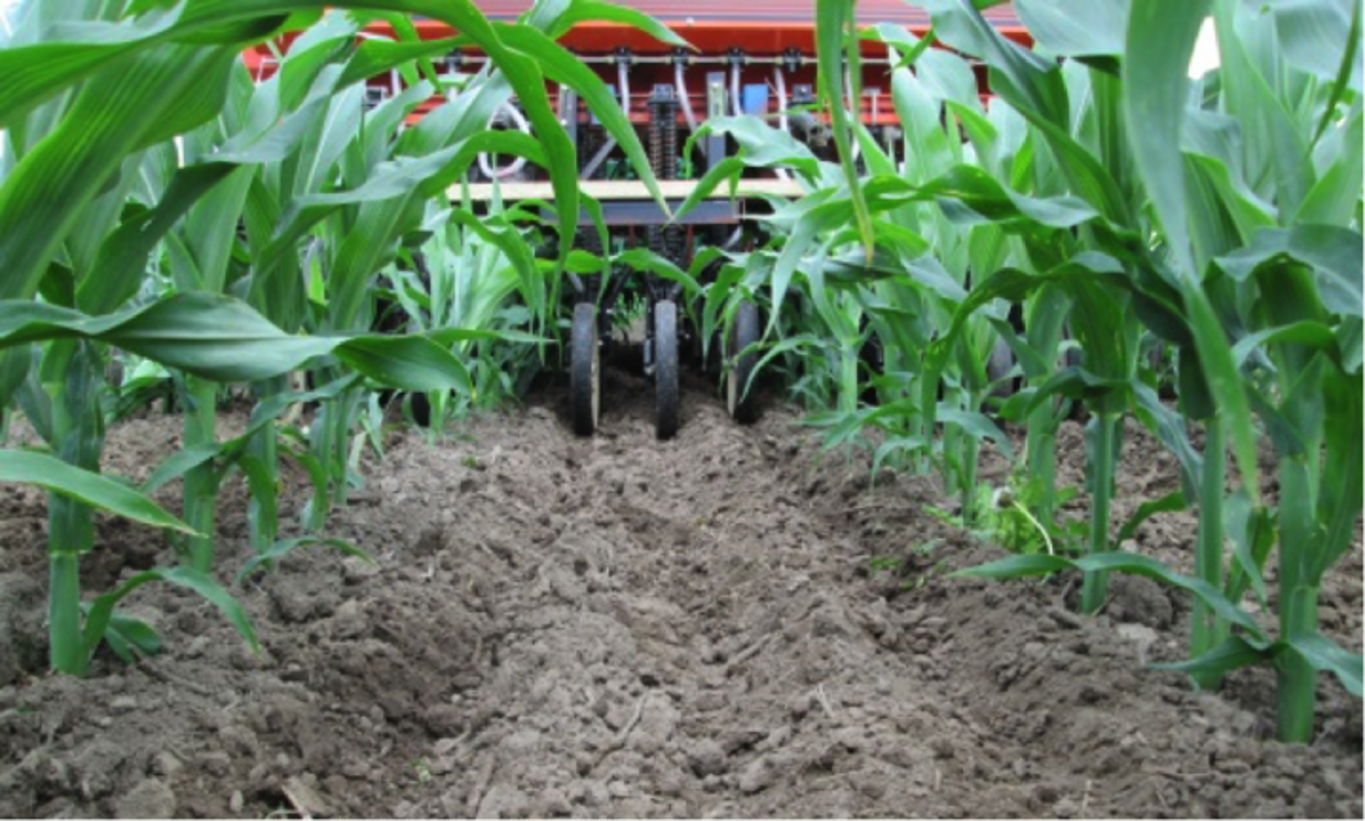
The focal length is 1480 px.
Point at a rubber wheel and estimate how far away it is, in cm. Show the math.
Pixel: (666, 370)
Edges: (666, 300), (666, 438)
Size in pixels = 438 - 300 = 138 px
True size ≈ 33.9 cm
Depth = focal length × true size / size in pixels = 1480 × 33.9 / 138 = 363.6 cm
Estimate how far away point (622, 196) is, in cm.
354.1
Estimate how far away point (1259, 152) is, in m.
1.90
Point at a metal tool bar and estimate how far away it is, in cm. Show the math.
Pixel: (637, 192)
Edges: (448, 192), (804, 188)
Size in pixels = √((804 - 448)² + (192 - 188)²) = 356 px
True size ≈ 85.2 cm
Depth = focal length × true size / size in pixels = 1480 × 85.2 / 356 = 354.2 cm
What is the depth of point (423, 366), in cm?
178.1
